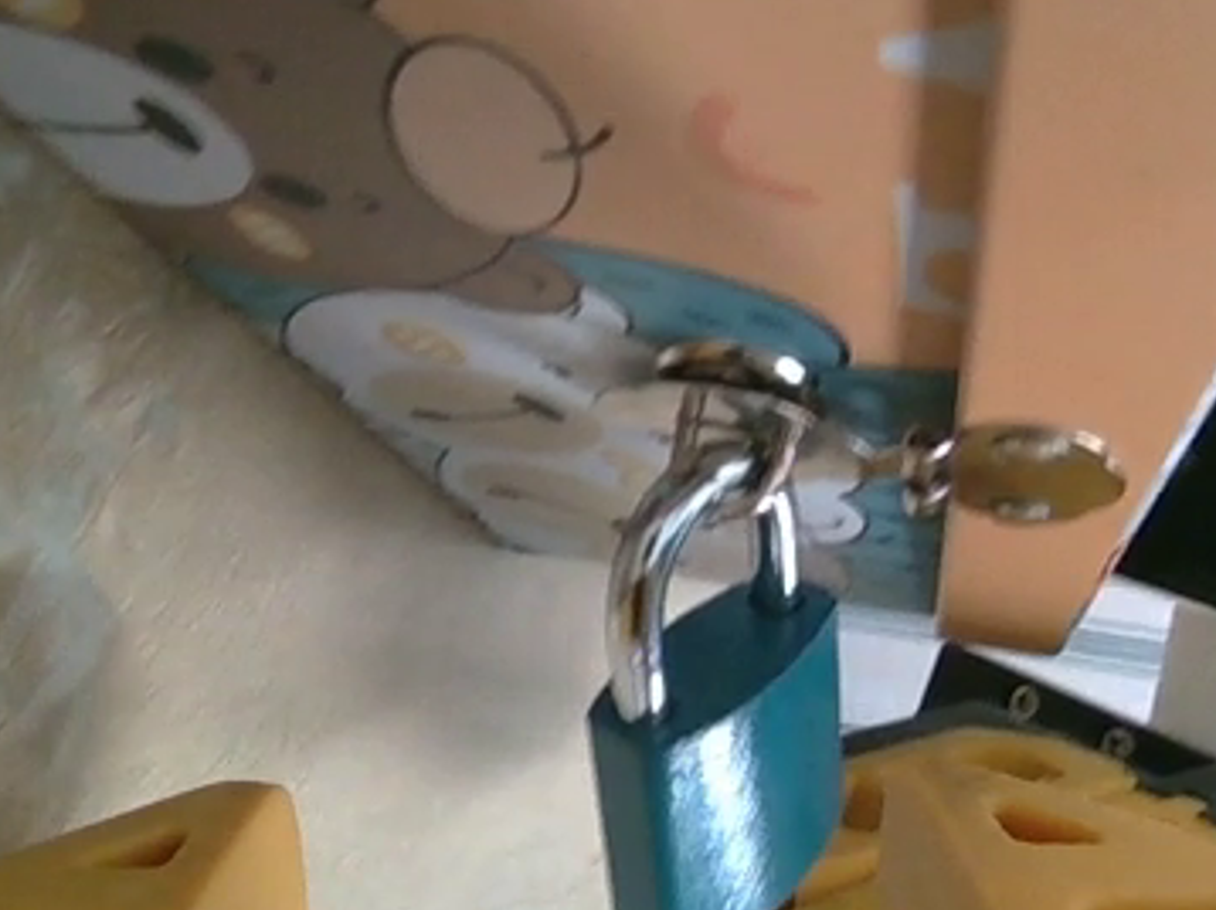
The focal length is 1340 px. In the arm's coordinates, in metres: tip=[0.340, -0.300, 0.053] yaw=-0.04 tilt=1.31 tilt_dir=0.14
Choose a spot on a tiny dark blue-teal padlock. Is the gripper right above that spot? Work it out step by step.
Tiny dark blue-teal padlock: pixel (718, 782)
Where the gripper would land: (121, 764)
Error right in the image ≈ 0.008 m
Error up in the image ≈ 0.001 m
Image right, in the arm's axes = (cos(yaw), sin(yaw)) = (cos(-0.04), sin(-0.04)) = (0.999, -0.040)
Image up, in the arm's axes = (-sin(yaw), cos(yaw)) = (0.040, 0.999)
Move = error right · image right + error up · image up = 0.008 · (0.999, -0.040) + 0.001 · (0.040, 0.999) = (0.008, 0.001) m
Target = tip + move = (0.340, -0.300) + (0.008, 0.001) = (0.348, -0.299) m
Distance to move = √(0.008² + 0.001²) = 0.008 m
Lined up (within 0.02 m)? 0.008 < 0.02, so yes
